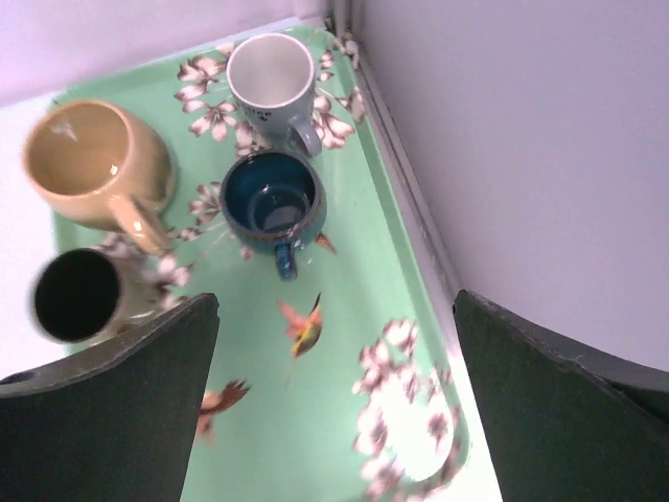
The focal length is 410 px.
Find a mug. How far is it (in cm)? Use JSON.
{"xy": [96, 162], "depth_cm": 35.7}
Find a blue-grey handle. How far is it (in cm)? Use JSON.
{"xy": [303, 135], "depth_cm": 32.5}
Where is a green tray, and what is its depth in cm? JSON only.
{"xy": [312, 439], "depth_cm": 33.3}
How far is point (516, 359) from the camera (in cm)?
9.9
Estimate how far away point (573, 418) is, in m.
0.07
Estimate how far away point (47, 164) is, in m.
0.32
